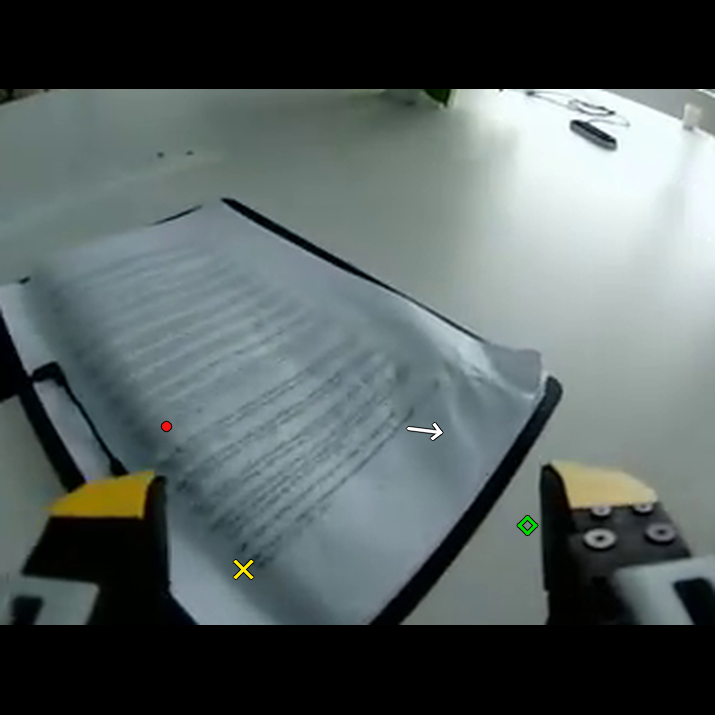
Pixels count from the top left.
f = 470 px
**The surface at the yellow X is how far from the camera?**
16.4 cm

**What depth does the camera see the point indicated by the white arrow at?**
21.9 cm

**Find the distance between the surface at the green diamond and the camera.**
19.9 cm

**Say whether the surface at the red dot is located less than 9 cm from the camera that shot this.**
no

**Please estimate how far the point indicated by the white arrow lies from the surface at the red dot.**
12.9 cm

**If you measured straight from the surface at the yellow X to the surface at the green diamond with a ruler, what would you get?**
12.6 cm

